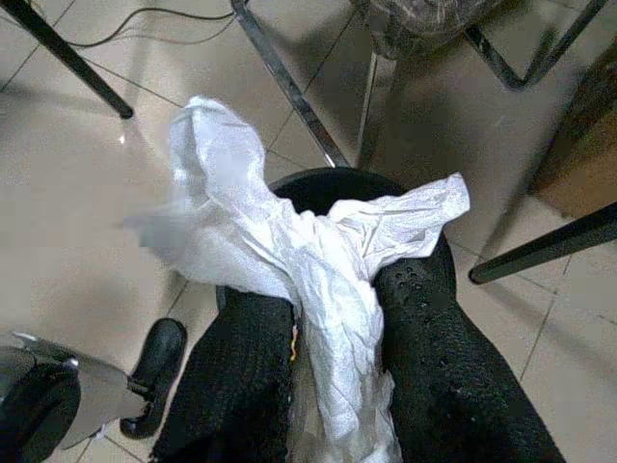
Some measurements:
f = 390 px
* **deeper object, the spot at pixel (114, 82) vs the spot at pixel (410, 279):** spot at pixel (114, 82)
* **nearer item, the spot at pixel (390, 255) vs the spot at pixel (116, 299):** spot at pixel (390, 255)
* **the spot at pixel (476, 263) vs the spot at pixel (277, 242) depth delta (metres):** 0.560
